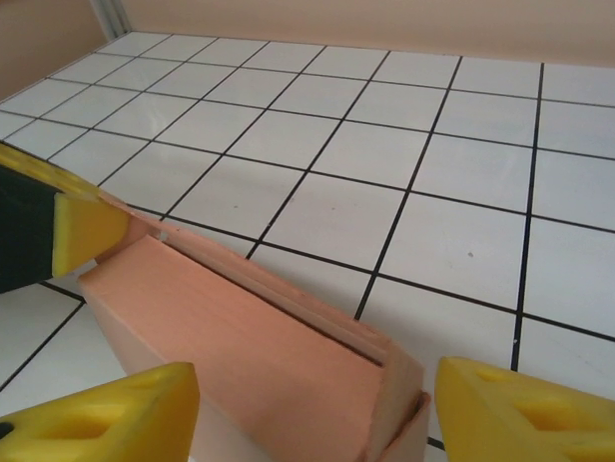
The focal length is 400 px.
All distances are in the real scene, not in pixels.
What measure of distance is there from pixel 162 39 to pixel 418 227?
61.3 cm

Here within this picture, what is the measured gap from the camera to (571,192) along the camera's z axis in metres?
0.336

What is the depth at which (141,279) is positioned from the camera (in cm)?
16.6

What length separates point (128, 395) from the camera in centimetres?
7.3

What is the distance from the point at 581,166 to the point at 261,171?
29.9 cm

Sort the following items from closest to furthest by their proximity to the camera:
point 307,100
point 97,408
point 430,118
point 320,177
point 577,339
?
point 97,408 → point 577,339 → point 320,177 → point 430,118 → point 307,100

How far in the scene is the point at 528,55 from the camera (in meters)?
0.522

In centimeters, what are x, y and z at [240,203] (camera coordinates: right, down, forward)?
(-6.2, -2.5, 36.6)

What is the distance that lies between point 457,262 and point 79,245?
24.7cm

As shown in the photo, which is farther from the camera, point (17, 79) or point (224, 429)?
point (17, 79)

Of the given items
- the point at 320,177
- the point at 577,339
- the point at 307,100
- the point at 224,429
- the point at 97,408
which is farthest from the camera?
the point at 307,100

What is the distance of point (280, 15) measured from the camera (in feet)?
2.110

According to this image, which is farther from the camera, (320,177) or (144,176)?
(144,176)

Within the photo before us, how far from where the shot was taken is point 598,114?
0.413 meters

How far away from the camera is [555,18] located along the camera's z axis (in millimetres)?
494

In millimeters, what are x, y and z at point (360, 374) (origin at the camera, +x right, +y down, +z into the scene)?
(16, 43, 118)

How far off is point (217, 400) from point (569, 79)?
540mm

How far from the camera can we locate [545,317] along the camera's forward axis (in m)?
0.256

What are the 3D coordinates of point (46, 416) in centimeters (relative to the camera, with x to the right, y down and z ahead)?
(-4.5, 3.2, 6.7)

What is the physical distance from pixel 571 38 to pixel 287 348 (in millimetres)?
577

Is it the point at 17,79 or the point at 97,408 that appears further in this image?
the point at 17,79

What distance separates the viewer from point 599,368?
23.0 cm

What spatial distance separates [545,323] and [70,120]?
1.881 feet
